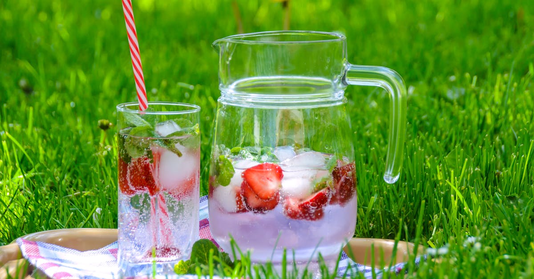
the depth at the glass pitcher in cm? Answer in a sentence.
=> From where the picture was taken, the glass pitcher is about 82.9 cm away.
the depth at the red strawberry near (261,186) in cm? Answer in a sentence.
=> From where the picture was taken, the red strawberry near (261,186) is about 80.8 cm away.
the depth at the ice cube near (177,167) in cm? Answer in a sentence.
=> From where the picture was taken, the ice cube near (177,167) is about 82.9 cm away.
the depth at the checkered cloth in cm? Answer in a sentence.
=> From where the picture was taken, the checkered cloth is about 88.5 cm away.
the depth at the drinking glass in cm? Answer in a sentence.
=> From where the picture was taken, the drinking glass is about 82.6 cm away.
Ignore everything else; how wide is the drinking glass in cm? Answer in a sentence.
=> Measured across, the drinking glass comes to 6.8 cm.
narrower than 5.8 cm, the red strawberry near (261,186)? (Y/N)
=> Y.
